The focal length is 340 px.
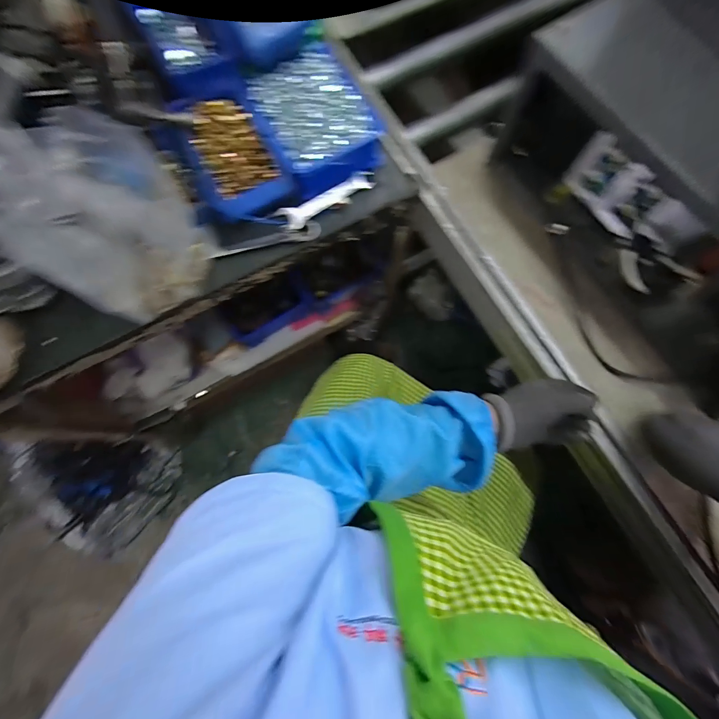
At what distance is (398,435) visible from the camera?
33.6 cm

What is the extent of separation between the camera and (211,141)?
0.470 metres

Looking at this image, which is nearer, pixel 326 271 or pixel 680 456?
pixel 680 456

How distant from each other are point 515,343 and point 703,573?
356mm

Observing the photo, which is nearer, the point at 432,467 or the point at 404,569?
the point at 404,569

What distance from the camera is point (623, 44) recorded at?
43.5 centimetres

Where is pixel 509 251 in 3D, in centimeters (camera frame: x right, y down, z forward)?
(23.0, -16.5, 51.7)

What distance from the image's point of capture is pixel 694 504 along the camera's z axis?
1.399ft

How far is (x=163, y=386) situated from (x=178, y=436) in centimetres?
45.5

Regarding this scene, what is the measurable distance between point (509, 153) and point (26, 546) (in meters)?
1.816

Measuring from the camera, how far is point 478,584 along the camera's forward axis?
21.8cm

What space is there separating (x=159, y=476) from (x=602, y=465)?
1262mm

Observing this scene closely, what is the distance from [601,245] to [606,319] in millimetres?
111

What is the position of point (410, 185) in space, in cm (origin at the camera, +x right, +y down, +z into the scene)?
(8.1, -27.6, 53.2)

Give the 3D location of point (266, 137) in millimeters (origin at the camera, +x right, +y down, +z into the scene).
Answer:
(-133, -317, 480)

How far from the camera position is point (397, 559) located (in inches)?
8.50

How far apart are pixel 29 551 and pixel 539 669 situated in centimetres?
166.9

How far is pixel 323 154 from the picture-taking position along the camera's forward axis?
47.9cm

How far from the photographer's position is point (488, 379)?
1.191 metres

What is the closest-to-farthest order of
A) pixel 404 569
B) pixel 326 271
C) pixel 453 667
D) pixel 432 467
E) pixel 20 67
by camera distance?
pixel 453 667 < pixel 404 569 < pixel 432 467 < pixel 20 67 < pixel 326 271

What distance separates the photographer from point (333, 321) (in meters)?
0.912

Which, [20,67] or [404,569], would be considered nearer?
[404,569]

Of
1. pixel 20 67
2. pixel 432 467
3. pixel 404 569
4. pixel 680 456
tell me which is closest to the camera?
pixel 404 569
